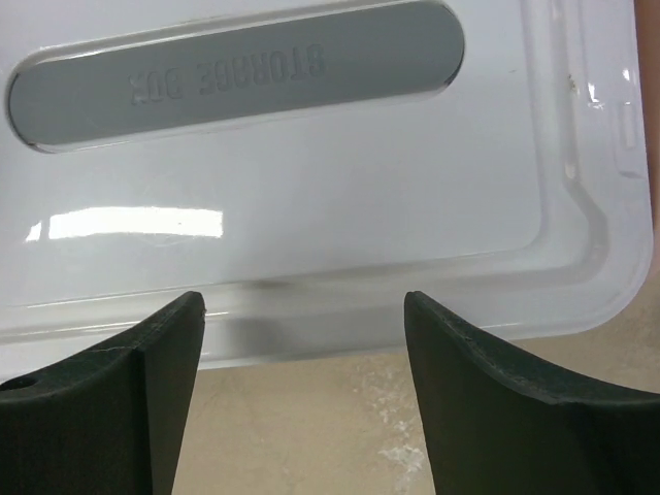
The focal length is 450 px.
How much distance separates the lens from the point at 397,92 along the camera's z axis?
0.553 ft

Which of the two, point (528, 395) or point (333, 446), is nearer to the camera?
point (528, 395)

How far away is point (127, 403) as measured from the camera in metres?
0.084

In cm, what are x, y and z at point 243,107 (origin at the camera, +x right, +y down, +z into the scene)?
(-3.3, -5.2, 16.8)

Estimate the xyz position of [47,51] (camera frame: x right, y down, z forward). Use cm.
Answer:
(-10.8, -7.5, 16.6)

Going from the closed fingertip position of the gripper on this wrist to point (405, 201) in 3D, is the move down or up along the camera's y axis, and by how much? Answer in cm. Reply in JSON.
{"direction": "up", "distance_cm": 3.5}

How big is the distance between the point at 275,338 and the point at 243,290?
22mm

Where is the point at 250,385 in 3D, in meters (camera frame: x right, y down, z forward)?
(-0.059, 0.101, 0.324)

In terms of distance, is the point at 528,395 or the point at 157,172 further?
the point at 157,172

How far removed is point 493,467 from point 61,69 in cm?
19.1

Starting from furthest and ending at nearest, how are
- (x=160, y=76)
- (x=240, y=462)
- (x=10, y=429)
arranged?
(x=240, y=462)
(x=160, y=76)
(x=10, y=429)

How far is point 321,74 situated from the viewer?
168mm

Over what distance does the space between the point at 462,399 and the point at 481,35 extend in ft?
0.445

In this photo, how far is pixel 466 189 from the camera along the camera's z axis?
0.171 metres

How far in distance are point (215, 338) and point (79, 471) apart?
0.329ft

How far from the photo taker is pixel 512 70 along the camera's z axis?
16.9 centimetres

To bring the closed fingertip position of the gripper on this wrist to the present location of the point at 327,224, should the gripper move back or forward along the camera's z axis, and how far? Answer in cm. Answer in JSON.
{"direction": "forward", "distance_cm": 2.1}

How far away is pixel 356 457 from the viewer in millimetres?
325

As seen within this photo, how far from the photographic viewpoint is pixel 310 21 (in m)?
0.167

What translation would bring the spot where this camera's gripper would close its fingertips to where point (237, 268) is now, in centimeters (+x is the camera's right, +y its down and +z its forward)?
(-2.7, -1.0, 2.1)

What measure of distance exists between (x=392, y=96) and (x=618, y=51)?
0.083 m

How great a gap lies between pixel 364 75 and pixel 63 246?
0.133 meters

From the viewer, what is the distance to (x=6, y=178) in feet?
0.552

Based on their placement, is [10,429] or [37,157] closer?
[10,429]

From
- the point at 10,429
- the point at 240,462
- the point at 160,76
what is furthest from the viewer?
the point at 240,462

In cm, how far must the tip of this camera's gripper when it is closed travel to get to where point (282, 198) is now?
4.3

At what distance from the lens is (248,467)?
323mm
